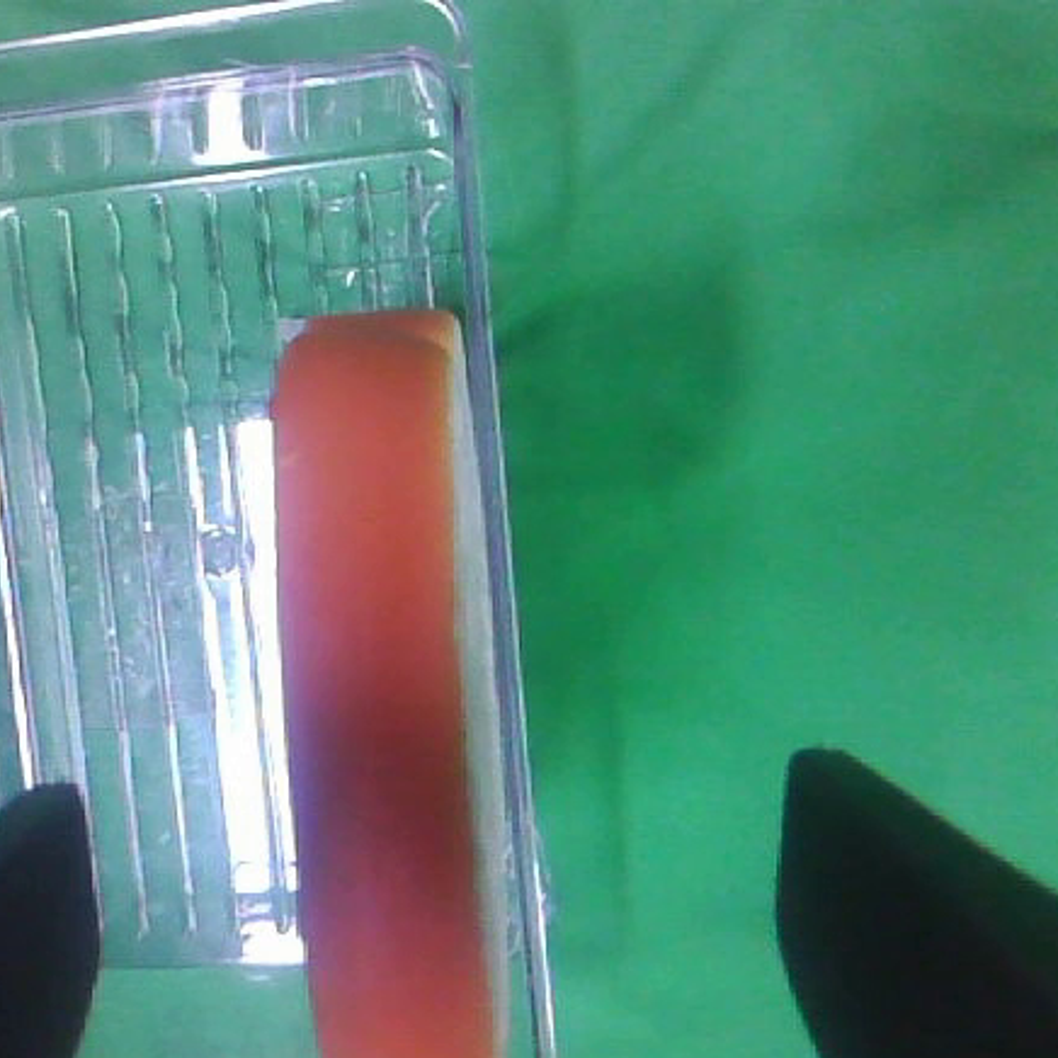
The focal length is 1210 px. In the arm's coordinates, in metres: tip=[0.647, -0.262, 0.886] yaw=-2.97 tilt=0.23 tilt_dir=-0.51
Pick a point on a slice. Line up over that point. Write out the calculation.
Slice: at (379, 547)
Going straight down, the gripper lands at: (435, 799)
Error right in the picture ≈ -0.008 m
Error up in the picture ≈ 0.027 m
Picture right, in the arm's axes = (cos(yaw), sin(yaw)) = (cos(-2.97), sin(-2.97)) = (-0.985, -0.171)
Picture up, in the arm's axes = (-sin(yaw), cos(yaw)) = (0.171, -0.985)
Move = error right × picture right + error up × picture up = -0.008 × (-0.985, -0.171) + 0.027 × (0.171, -0.985) = (0.012, -0.025) m
Target = tip + move = (0.647, -0.262) + (0.012, -0.025) = (0.659, -0.287) m
Distance to move = √(0.012² + (-0.025)²) = 0.028 m
Lined up to begin with (within 0.02 m)? 0.028 ≥ 0.02, so no
